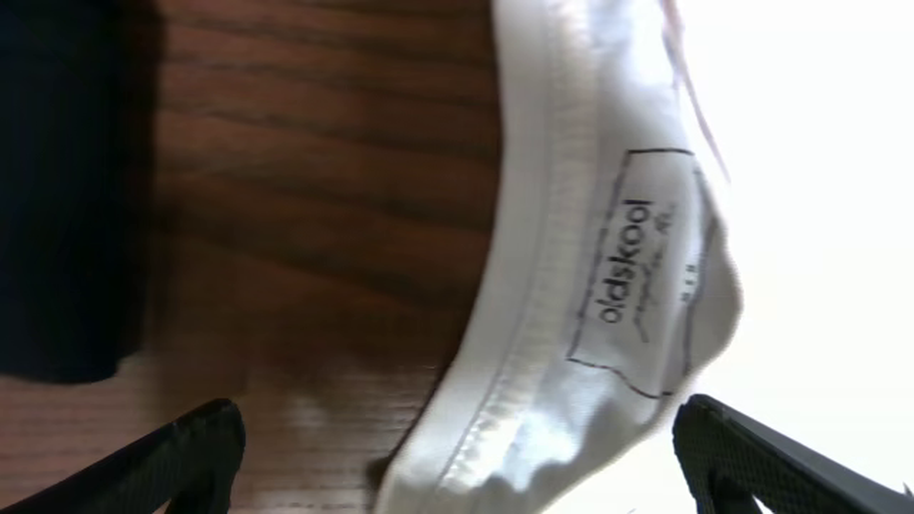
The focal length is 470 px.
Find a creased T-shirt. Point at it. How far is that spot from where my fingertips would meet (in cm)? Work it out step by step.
Where the fingertips would meet: at (456, 421), depth ≈ 9.5 cm
Creased T-shirt: at (607, 309), depth ≈ 12.1 cm
Forward = object depth - fingertip depth = 12.1 - 9.5 = 2.6 cm
Right of the fingertips ≈ 3.9 cm
Down from the fingertips ≈ -2.0 cm
Total distance = √(forward² + right² + down²) = √(2.6² + 3.9² + (-2.0)²) = 5.1 cm
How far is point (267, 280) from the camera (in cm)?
10.8
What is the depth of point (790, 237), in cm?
12.8
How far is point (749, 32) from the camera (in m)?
0.122
